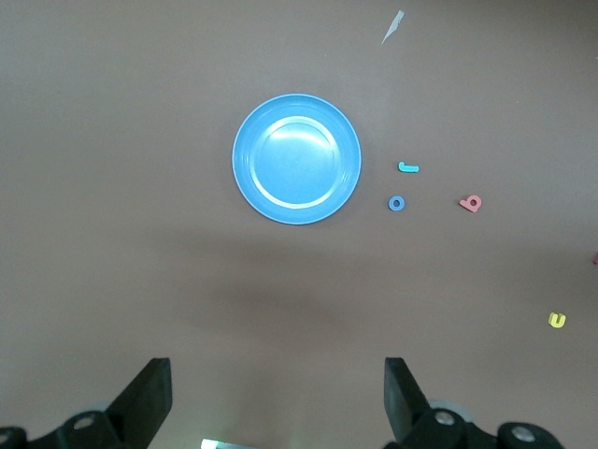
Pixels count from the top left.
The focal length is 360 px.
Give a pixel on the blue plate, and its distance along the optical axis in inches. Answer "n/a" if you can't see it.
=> x=296, y=159, 22.5 inches
